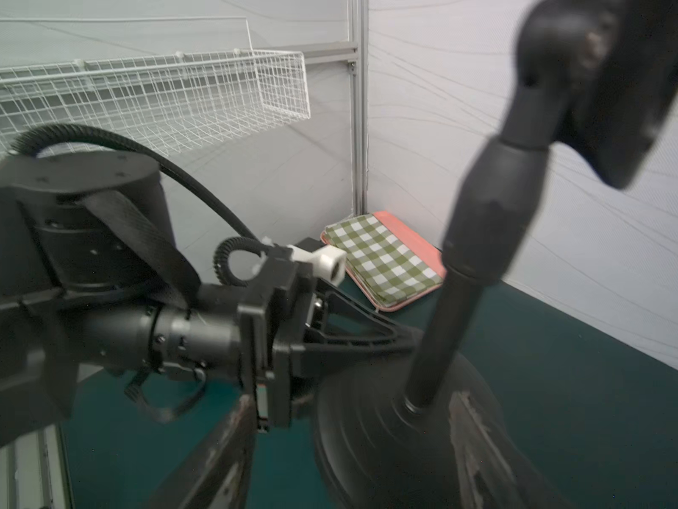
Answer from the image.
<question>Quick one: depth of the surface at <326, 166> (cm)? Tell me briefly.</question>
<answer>The camera sees the surface at <326, 166> at a depth of 72.6 cm.</answer>
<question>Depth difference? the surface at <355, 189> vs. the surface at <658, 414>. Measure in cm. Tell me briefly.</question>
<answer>Relative to the surface at <658, 414>, the surface at <355, 189> is further back by 40.6 cm.</answer>
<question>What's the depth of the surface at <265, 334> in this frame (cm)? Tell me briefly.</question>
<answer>The distance from the camera to the surface at <265, 334> is 16.3 cm.</answer>
